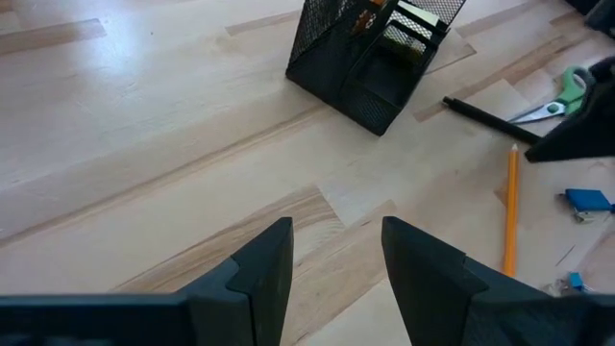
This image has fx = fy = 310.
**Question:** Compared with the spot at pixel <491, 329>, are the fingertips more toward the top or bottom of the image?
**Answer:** top

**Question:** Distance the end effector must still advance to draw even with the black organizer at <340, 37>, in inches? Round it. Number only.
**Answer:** 10

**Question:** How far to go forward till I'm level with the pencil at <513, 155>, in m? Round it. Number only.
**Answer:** 0.20

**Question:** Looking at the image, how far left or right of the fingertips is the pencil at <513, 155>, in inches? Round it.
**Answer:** 7 right

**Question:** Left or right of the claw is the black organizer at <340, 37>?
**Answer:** right

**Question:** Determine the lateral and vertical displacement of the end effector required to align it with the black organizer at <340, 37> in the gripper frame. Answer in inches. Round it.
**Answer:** 1 right and 3 up

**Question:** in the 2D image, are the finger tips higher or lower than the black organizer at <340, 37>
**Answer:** lower

